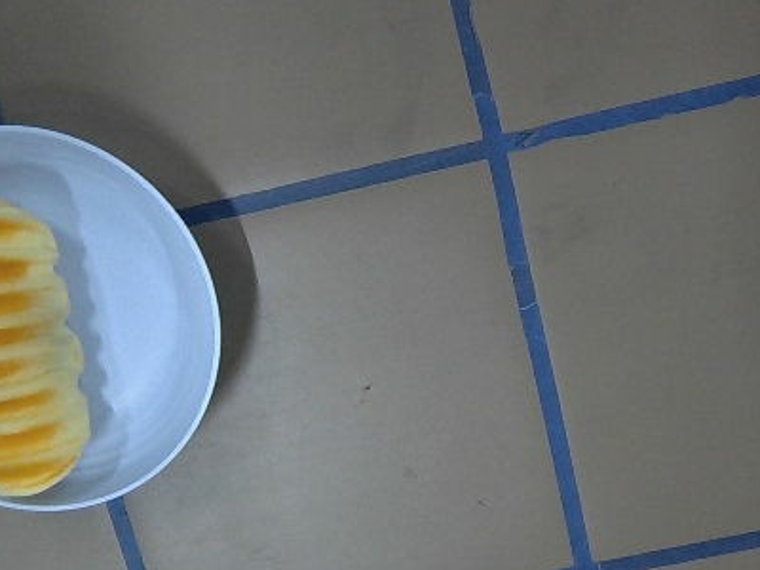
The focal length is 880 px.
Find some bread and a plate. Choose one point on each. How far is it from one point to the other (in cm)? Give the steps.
Bread: at (10, 354), depth: about 42.9 cm
Plate: at (132, 265), depth: about 46.0 cm
Offset in the image plane: about 6.5 cm
Depth offset = 46.0 - 42.9 = 3.1 cm
Distance = sqrt(offset in the image plane^2 + depth offset^2) = sqrt(6.5^2 + 3.1^2) = 7.2 cm
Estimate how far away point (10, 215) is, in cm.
42.7
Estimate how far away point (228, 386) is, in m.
0.47
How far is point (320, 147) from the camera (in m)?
0.45
